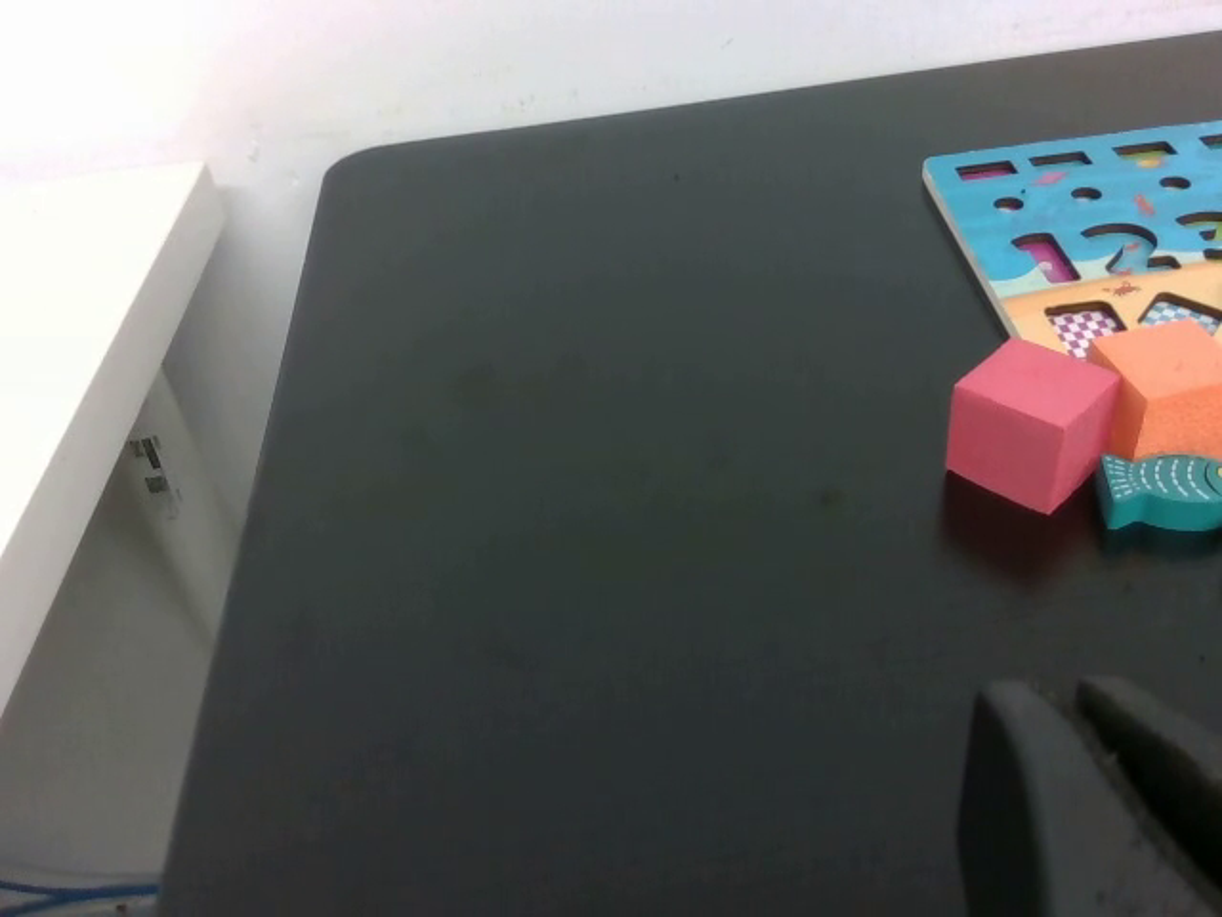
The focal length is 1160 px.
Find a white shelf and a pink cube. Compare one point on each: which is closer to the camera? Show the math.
White shelf: pixel (98, 344), depth ≈ 49.6 cm
Pink cube: pixel (1032, 425), depth ≈ 34.7 cm
Depths: 34.7 < 49.6
Closer: pink cube
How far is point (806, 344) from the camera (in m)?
0.45
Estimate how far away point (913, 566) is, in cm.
35.3
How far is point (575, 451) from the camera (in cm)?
41.2
